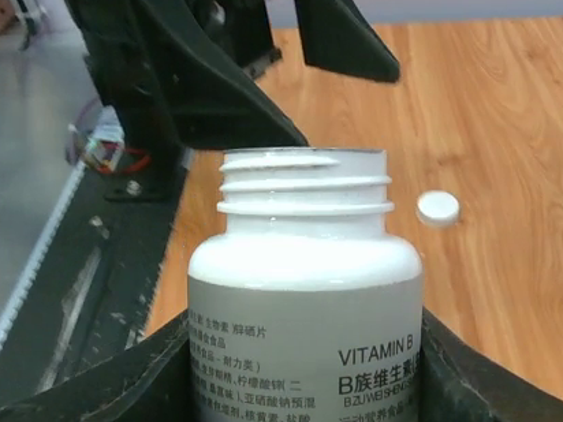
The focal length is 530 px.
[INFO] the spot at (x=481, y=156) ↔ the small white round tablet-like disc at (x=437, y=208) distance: 0.11 metres
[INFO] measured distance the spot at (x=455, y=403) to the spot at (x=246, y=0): 0.29 metres
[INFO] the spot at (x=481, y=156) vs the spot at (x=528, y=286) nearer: The spot at (x=528, y=286)
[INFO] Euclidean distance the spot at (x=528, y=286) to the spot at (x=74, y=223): 0.43 metres
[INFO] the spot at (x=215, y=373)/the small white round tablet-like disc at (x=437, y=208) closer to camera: The spot at (x=215, y=373)
